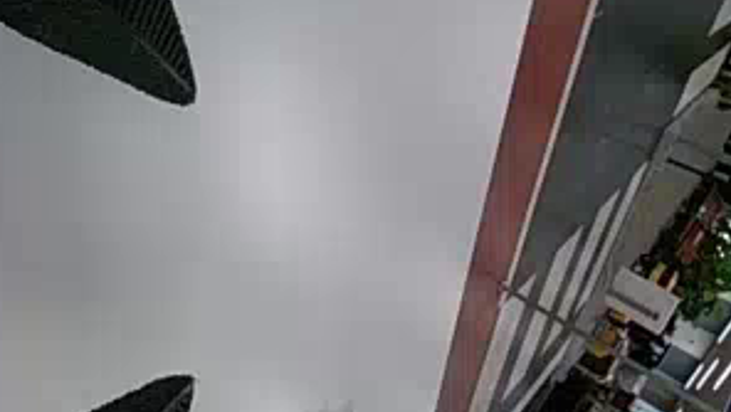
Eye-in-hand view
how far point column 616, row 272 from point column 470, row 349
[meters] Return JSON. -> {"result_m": 3.86}
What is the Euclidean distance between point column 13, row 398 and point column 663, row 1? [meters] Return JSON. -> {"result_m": 4.22}
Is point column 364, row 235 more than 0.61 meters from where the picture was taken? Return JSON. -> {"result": false}
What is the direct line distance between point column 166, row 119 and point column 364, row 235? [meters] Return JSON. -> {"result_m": 0.20}
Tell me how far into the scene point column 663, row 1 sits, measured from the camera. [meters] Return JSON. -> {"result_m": 3.55}
